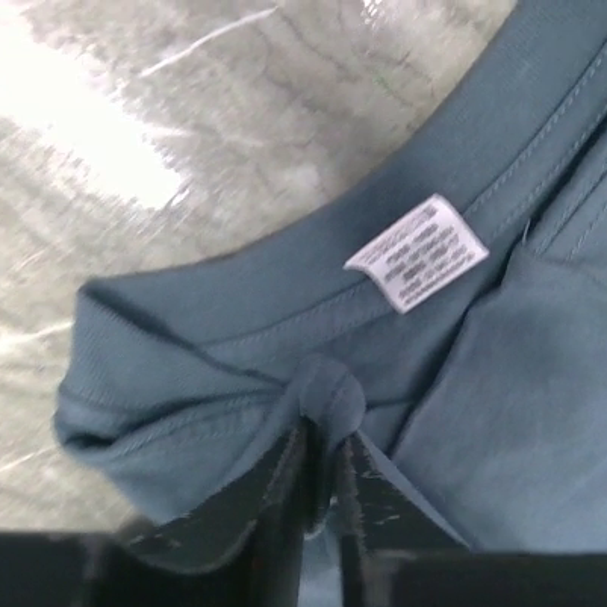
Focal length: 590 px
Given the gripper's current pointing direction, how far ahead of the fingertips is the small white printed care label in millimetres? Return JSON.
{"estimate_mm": 33}
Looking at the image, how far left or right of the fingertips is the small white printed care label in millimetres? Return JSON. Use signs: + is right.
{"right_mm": 23}
